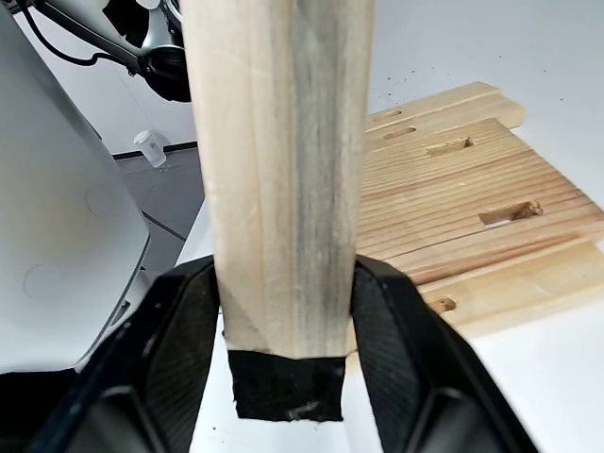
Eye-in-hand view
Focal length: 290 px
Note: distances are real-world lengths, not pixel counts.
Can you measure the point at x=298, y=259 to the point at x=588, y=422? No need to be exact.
7 inches
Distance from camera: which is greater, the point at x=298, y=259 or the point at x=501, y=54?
The more distant is the point at x=501, y=54.
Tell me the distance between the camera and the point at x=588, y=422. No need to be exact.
Looks like 6 inches.
